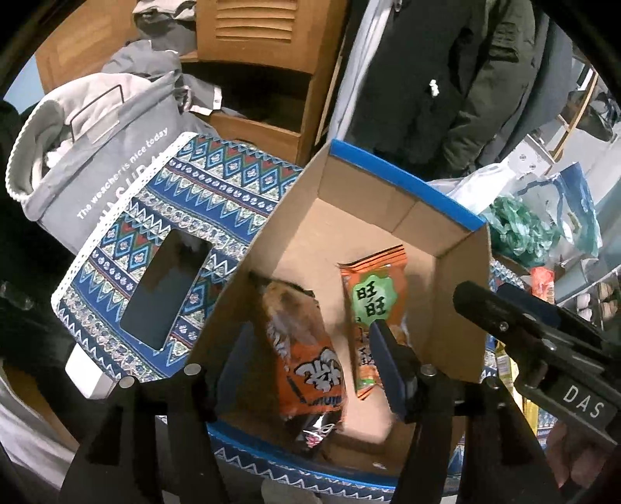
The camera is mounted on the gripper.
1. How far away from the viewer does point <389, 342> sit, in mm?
94 mm
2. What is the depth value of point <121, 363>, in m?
0.195 m
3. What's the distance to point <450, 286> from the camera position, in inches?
10.7 in
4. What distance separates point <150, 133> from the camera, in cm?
30.3 cm
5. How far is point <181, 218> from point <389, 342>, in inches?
12.5 in
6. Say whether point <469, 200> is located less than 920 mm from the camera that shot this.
Yes
